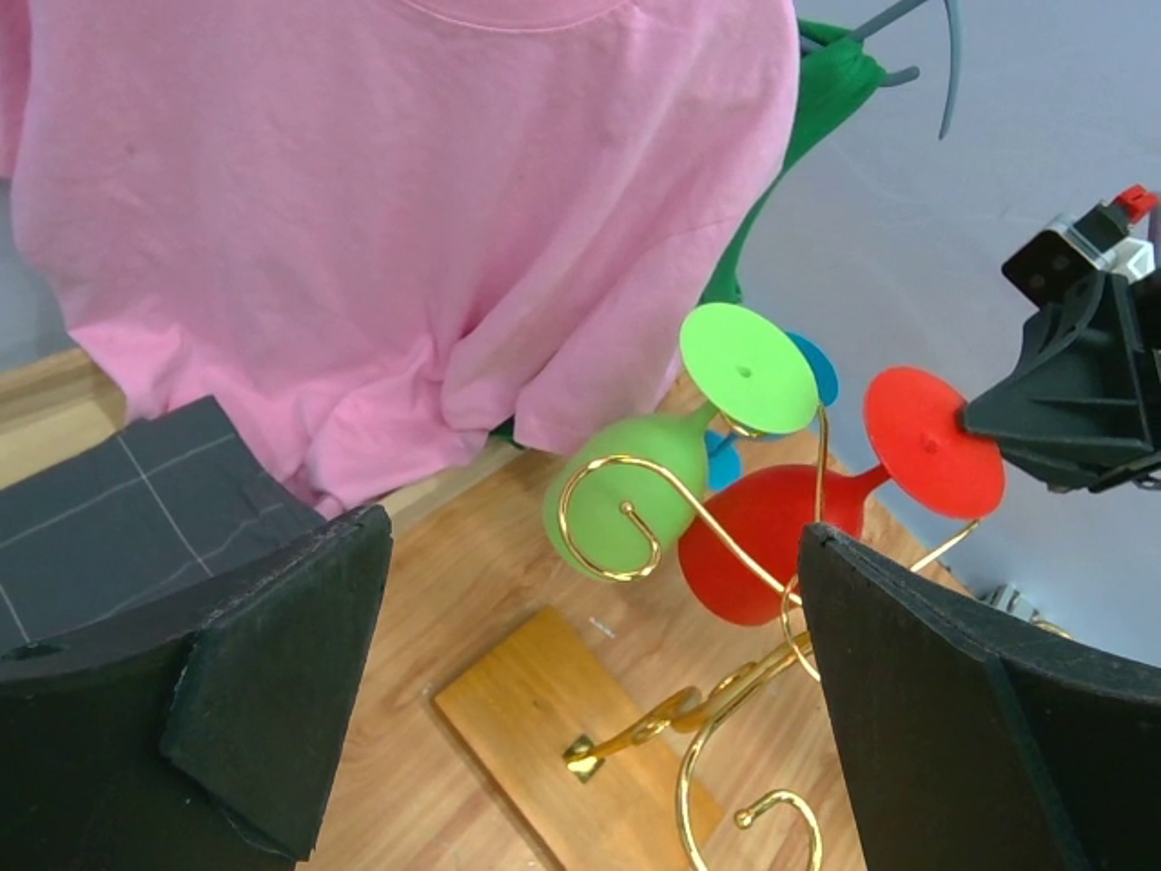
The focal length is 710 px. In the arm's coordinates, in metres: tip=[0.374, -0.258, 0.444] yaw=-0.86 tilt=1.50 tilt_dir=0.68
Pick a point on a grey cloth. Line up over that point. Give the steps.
Grey cloth: at (171, 503)
Going straight down, the gripper lands at: (376, 814)
Error right in the image ≈ -0.178 m
Error up in the image ≈ 0.173 m
Image right, in the arm's axes = (cos(yaw), sin(yaw)) = (cos(-0.86), sin(-0.86)) = (0.652, -0.758)
Image up, in the arm's axes = (-sin(yaw), cos(yaw)) = (0.758, 0.652)
Move = error right × image right + error up × image up = -0.178 × (0.652, -0.758) + 0.173 × (0.758, 0.652) = (0.015, 0.248) m
Target = tip + move = (0.374, -0.258) + (0.015, 0.248) = (0.389, -0.010) m
Distance to move = √(0.015² + 0.248²) = 0.248 m
Already lined up (within 0.02 m)? 0.248 ≥ 0.02, so no
